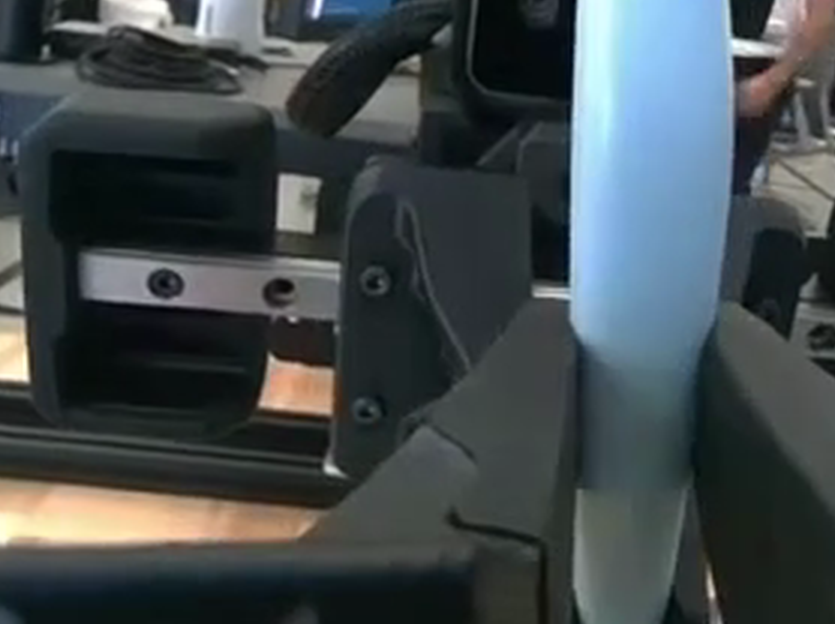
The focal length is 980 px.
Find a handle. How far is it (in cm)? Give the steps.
Position in the image: (647, 166)
Endpoints: (571, 325), (709, 327)
Span in the image = √((709 - 571)² + (327 - 325)²) = 138 px
Real span ≈ 1.3 cm
Distance from the camera = focal length · real span / span in the image = 980 · 1.3 / 138 = 9.2 cm
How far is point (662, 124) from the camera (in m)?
0.088
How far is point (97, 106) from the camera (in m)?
0.164
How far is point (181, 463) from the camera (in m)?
0.522
